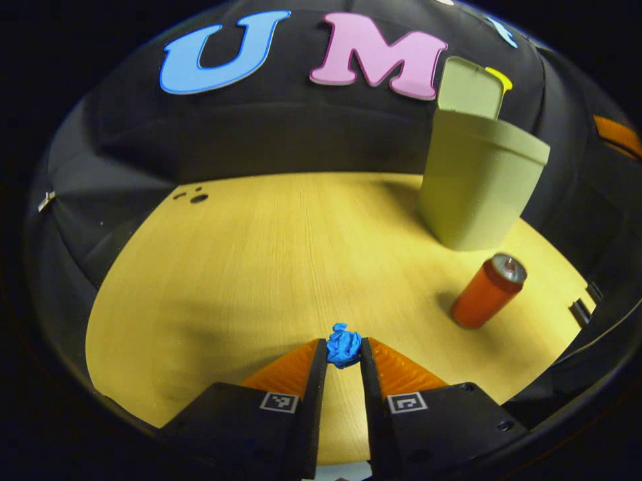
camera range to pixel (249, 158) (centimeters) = 51.9
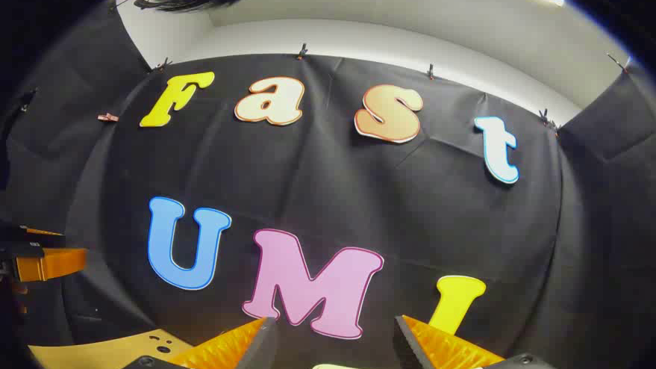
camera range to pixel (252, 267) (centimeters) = 59.5
